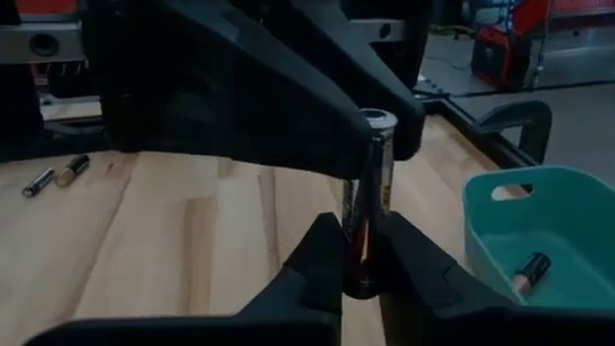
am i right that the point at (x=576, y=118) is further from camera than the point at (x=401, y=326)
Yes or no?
yes
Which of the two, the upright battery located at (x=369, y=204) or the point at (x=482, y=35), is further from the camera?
the point at (x=482, y=35)
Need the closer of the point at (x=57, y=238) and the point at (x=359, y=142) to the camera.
the point at (x=359, y=142)
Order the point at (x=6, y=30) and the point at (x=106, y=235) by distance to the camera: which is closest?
the point at (x=6, y=30)
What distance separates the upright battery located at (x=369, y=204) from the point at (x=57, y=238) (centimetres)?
approx. 35.8 cm
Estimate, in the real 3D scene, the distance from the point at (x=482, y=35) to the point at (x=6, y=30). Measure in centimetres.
approx. 336.9 cm
